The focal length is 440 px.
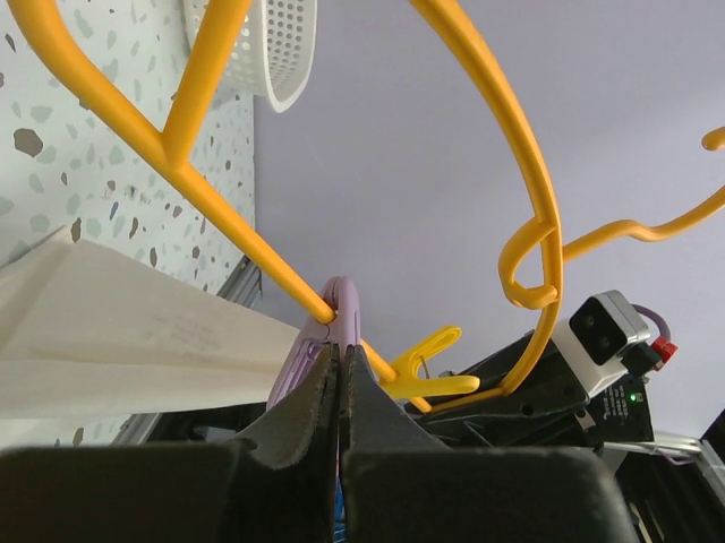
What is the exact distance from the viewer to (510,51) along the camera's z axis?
59.9 cm

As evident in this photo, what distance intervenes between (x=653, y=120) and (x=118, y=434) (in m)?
0.767

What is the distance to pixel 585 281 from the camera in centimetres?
75.2

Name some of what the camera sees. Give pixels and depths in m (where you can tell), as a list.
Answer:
- purple clip (346,311): 0.150 m
- white basket (278,51): 0.587 m
- yellow clip (425,353): 0.225 m
- hanger (216,206)
- underwear (102,329)

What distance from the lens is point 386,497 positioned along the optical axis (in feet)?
0.103

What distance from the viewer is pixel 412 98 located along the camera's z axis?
64.4 cm

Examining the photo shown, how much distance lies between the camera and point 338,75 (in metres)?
0.636

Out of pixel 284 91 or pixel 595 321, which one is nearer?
pixel 595 321

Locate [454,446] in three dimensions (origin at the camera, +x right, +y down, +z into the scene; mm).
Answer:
(60, 120, 308)

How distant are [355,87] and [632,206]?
0.465 metres

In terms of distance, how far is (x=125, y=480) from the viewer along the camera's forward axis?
0.032 meters

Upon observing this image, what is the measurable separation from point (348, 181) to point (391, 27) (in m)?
0.229

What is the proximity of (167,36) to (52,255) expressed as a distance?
230 mm

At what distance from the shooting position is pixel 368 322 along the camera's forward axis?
854 millimetres

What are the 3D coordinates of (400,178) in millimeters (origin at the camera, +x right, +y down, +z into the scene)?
(49, -155, 706)

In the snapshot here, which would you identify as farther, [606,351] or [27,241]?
[606,351]

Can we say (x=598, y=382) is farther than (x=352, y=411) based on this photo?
Yes

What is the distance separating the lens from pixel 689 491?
2484 millimetres
